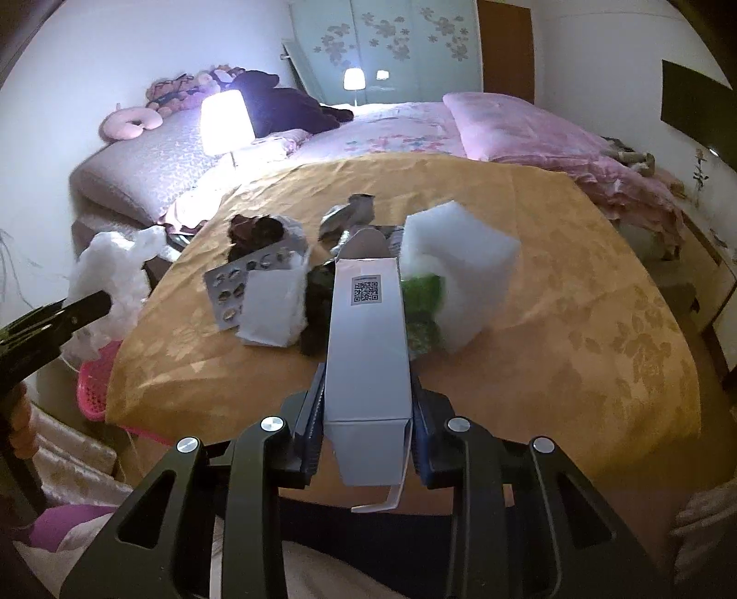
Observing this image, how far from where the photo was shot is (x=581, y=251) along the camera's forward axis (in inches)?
9.65

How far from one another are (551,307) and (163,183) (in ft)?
4.021

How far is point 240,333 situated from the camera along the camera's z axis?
20.7 cm

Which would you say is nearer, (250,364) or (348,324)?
(348,324)

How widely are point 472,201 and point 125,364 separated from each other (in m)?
0.440

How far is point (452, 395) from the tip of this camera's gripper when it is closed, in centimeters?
6.9

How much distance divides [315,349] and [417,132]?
4.002 feet

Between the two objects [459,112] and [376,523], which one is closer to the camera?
[376,523]

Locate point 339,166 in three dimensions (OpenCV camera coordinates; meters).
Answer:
(-0.045, -0.234, 0.446)

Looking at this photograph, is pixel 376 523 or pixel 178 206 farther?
pixel 178 206

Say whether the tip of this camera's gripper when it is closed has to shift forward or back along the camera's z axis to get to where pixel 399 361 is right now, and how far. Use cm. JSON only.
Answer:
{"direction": "back", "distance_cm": 3.2}

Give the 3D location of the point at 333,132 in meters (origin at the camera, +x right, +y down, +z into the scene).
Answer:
(-0.169, -0.891, 1.283)

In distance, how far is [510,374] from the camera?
0.170 meters

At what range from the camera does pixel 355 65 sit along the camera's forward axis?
2.543 meters

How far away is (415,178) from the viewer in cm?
38.3

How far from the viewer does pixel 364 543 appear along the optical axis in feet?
0.376

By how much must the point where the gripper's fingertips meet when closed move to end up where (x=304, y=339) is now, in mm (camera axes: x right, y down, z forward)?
(-45, -11, 67)

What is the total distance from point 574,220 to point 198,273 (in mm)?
471

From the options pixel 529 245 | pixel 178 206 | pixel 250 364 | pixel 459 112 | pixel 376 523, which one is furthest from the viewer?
pixel 459 112

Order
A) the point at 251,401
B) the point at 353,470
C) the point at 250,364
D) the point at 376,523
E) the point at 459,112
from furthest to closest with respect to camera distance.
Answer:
the point at 459,112, the point at 250,364, the point at 251,401, the point at 376,523, the point at 353,470

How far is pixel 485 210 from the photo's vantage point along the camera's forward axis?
0.308m

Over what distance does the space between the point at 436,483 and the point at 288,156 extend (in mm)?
1233

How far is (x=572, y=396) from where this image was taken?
5.87 inches

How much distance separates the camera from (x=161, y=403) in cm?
17.6

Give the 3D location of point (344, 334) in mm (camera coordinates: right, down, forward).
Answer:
(-8, 12, 106)

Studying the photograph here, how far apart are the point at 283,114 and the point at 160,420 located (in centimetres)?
156.9

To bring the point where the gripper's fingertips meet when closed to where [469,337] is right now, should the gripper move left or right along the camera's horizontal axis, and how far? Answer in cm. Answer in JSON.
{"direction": "right", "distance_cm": 6.7}
